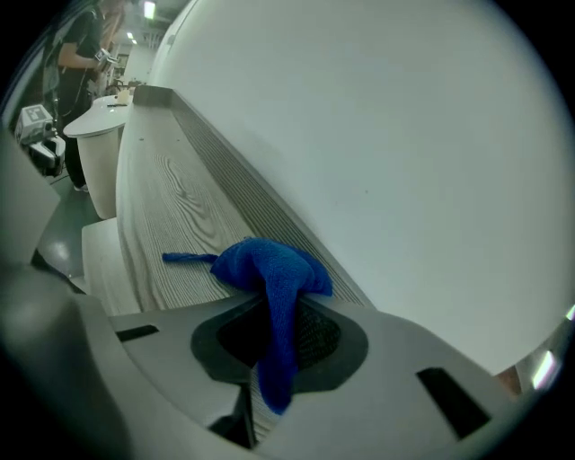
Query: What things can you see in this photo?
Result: A blue cloth at the gripper, a long wood-grain surface, a plain pale wall or panel, a white table and a person in dark clothes.
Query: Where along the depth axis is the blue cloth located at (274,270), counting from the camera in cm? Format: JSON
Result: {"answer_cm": 9.2}
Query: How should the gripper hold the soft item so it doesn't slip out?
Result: Pinch a thick, bunched fold firmly.
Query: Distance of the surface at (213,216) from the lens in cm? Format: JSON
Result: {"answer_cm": 12.7}
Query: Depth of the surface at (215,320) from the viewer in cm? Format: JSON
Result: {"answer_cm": 5.5}
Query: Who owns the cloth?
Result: The photo can't tell me that.
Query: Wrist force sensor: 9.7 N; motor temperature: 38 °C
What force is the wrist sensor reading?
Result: 9.7 N
